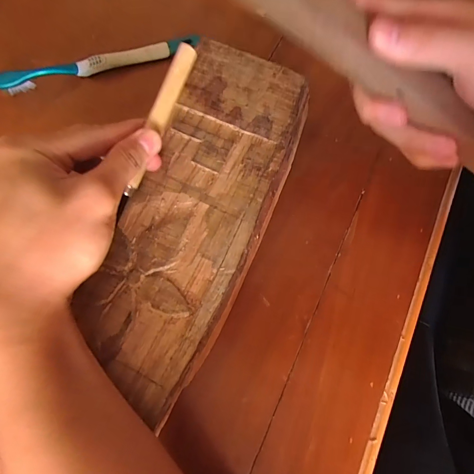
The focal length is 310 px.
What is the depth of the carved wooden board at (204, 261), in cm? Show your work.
Endpoints: (273, 61), (111, 380)
True span: about 27.2 cm
Span in the image = sqrt((273 - 111)^2 + (380 - 61)^2) = 358 px
Depth = focal length * true span / span in the image = 310 * 27.2 / 358 = 23.6 cm
